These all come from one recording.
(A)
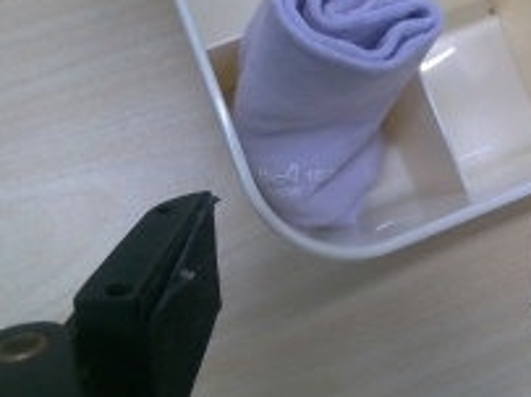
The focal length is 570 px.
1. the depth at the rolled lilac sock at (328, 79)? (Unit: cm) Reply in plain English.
It's about 13.0 centimeters away.
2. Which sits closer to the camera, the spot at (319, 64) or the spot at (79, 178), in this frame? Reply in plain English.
The spot at (319, 64) is closest.
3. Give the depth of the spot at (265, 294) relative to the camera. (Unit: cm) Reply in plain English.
Around 20.5 centimeters.
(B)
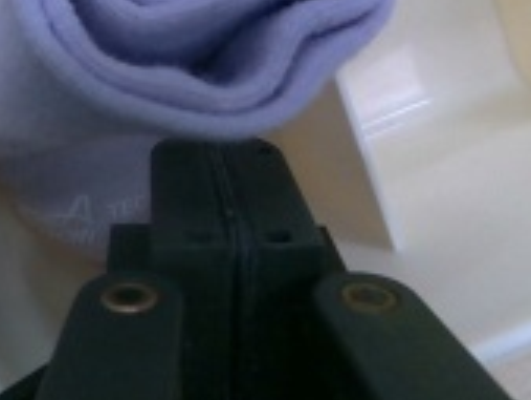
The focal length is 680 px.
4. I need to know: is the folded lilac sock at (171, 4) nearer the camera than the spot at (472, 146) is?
Yes
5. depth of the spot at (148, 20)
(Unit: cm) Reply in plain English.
Approximately 6.4 centimeters.
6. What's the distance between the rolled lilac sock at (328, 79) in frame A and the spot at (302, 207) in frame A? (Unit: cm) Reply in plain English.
Around 5.4 centimeters.
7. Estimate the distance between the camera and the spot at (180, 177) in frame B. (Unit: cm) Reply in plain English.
The camera is 9.2 centimeters from the spot at (180, 177) in frame B.
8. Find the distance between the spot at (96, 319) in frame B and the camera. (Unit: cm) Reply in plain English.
Somewhere near 6.7 centimeters.
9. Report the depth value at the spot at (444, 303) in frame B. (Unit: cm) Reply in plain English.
10.2 centimeters.
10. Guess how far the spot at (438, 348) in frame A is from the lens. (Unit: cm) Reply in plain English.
20.7 centimeters from the camera.
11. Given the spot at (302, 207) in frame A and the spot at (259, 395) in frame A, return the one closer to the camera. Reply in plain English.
The spot at (302, 207) in frame A, it seems.
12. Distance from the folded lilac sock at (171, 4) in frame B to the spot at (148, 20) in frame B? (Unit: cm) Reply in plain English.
I'd say 0.3 centimeters.
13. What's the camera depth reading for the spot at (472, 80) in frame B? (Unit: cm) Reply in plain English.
16.5 centimeters from the camera.
